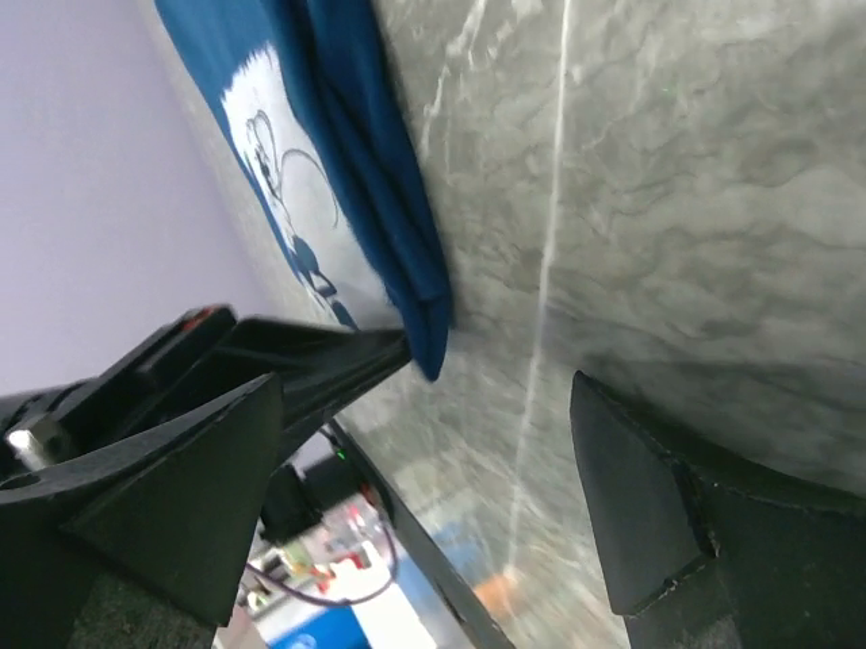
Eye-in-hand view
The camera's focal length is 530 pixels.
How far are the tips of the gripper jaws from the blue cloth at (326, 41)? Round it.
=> 0.10 meters.
